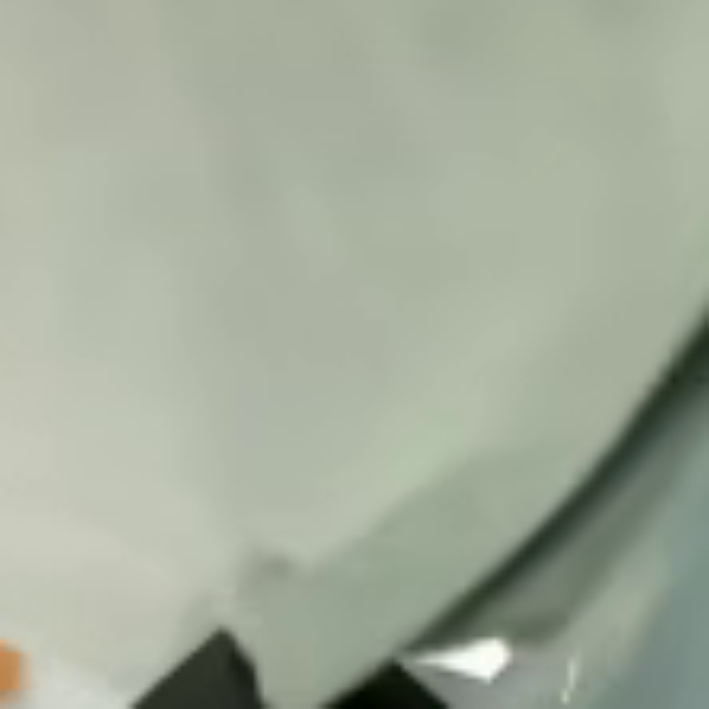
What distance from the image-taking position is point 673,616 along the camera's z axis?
0.206 metres

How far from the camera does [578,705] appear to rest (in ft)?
0.733

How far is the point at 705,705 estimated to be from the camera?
8.15 inches

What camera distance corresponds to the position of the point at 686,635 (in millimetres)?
205
